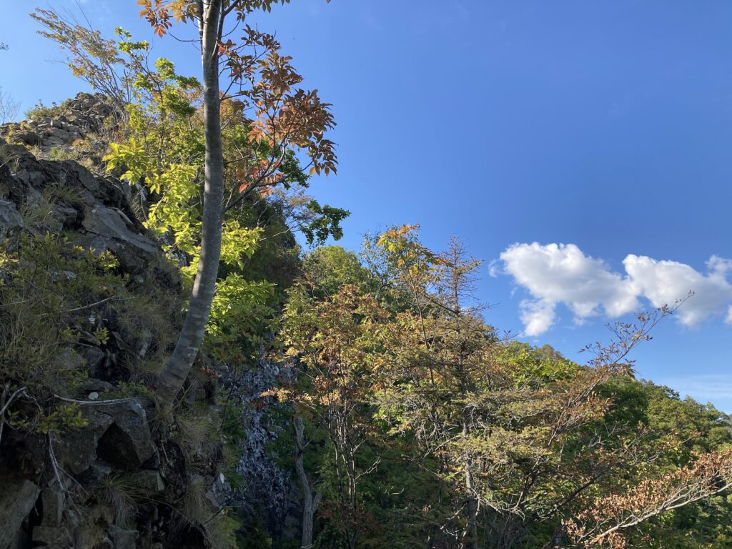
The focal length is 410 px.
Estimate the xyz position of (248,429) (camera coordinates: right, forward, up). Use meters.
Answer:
(-4.12, 14.42, -5.42)

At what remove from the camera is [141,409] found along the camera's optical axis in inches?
157

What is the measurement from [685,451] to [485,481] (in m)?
17.6

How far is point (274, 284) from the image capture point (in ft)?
25.5

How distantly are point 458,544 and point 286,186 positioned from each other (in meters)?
7.39

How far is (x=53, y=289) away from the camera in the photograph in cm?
338

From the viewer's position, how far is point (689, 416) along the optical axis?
1048 inches

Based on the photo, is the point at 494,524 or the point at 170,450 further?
the point at 494,524

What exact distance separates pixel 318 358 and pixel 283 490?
8.29 meters

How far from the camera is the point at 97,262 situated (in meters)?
3.93

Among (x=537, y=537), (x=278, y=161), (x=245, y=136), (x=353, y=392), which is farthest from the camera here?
(x=245, y=136)

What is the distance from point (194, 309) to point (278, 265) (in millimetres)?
16278

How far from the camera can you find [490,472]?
693 centimetres

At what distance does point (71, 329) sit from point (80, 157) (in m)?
10.6

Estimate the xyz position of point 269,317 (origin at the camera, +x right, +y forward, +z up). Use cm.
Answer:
(-381, 1634, -169)

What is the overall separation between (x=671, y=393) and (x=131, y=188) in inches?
1450

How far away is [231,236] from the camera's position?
23.8 ft

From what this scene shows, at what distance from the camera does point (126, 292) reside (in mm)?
5387

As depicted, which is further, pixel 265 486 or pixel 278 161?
pixel 265 486

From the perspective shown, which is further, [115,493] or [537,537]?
[537,537]

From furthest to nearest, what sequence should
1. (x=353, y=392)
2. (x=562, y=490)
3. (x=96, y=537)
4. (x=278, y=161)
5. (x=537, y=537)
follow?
(x=537, y=537), (x=353, y=392), (x=562, y=490), (x=278, y=161), (x=96, y=537)

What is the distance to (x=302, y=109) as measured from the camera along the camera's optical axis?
4.14 metres

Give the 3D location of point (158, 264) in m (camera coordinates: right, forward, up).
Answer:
(-3.43, 6.80, 0.17)
